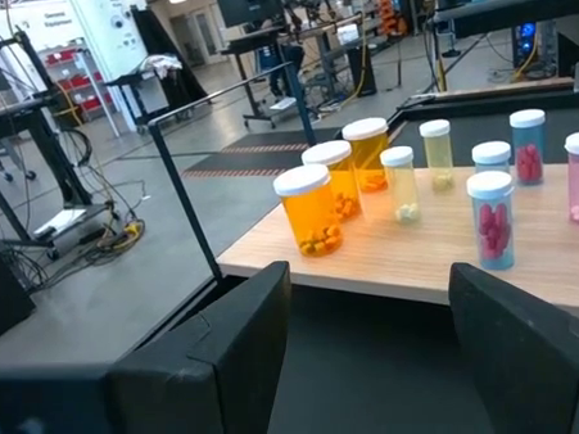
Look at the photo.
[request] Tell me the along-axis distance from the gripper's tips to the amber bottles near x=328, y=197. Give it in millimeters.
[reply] ~228 millimeters
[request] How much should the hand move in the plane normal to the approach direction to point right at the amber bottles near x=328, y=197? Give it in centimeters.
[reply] 1.6 centimeters left / 5.4 centimeters down
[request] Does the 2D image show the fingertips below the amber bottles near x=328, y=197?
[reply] yes
